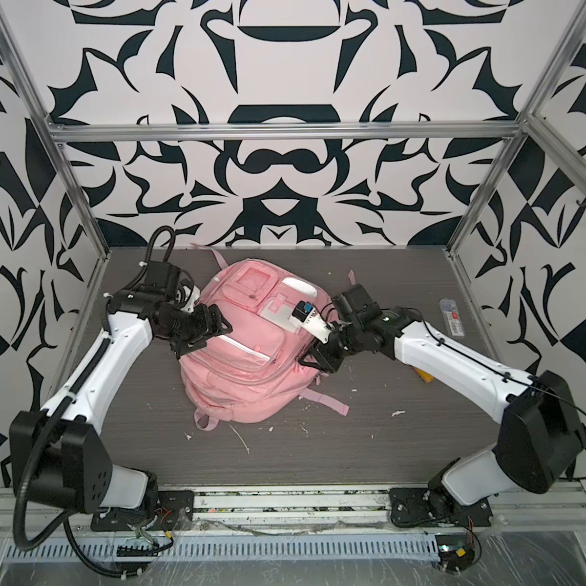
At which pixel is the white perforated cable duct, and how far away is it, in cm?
(273, 546), 72.0 cm
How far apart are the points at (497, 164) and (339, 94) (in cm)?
49.9
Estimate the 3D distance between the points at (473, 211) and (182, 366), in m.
0.98
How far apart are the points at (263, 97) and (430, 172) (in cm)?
53.4
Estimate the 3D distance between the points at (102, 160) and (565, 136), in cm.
115.1
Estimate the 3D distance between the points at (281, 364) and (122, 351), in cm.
42.8
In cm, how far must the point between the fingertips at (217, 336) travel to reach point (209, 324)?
10.1
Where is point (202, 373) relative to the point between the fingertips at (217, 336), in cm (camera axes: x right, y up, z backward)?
-3.9, -9.2, -4.2
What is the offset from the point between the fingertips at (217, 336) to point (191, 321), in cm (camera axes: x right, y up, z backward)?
-3.9, 4.3, 9.8
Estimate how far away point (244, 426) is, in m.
0.87
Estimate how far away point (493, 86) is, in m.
0.90
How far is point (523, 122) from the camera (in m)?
0.93
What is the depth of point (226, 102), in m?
0.92
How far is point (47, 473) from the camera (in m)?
0.43
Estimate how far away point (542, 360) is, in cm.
89.7
